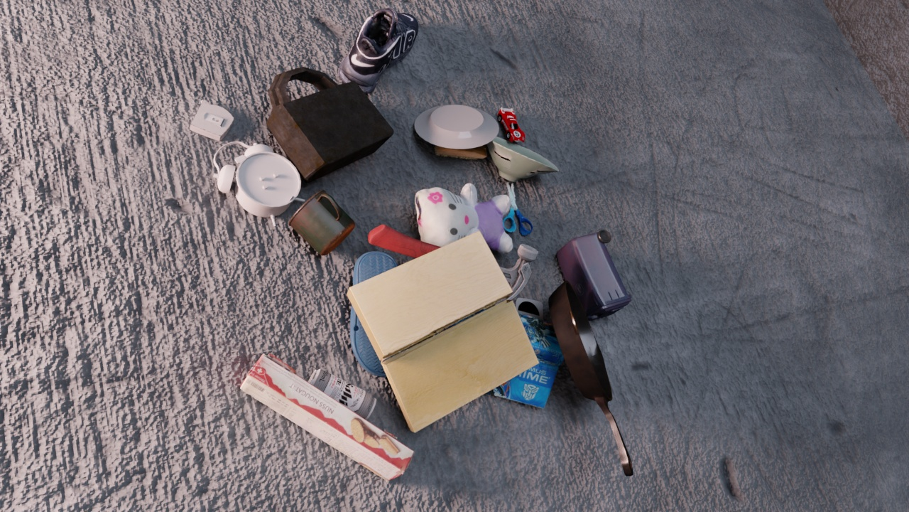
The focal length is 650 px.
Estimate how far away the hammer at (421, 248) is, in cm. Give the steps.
Opposite edges: (379, 225), (526, 284)
Real span across the view: about 28.4 cm
Span in pixels = sqrt((526 - 379)^2 + (284 - 225)^2) = 158 px
Depth = focal length * real span / span in pixels = 650 * 28.4 / 158 = 116.8 cm
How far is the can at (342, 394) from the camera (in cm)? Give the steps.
Opposite edges: (312, 372), (373, 409)
Real span across the view: about 11.2 cm
Span in pixels = sqrt((373 - 312)^2 + (409 - 372)^2) = 71 px
Depth = focal length * real span / span in pixels = 650 * 11.2 / 71 = 102.5 cm
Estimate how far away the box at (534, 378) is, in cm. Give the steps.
Opposite edges: (541, 304), (514, 401)
Real span across the view: about 17.8 cm
Span in pixels = sqrt((541 - 514)^2 + (401 - 304)^2) = 101 px
Depth = focal length * real span / span in pixels = 650 * 17.8 / 101 = 114.6 cm
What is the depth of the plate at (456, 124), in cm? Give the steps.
Opposite edges: (413, 124), (499, 129)
Real span across the view: about 17.5 cm
Span in pixels = sqrt((499 - 413)^2 + (129 - 124)^2) = 86 px
Depth = focal length * real span / span in pixels = 650 * 17.5 / 86 = 132.3 cm
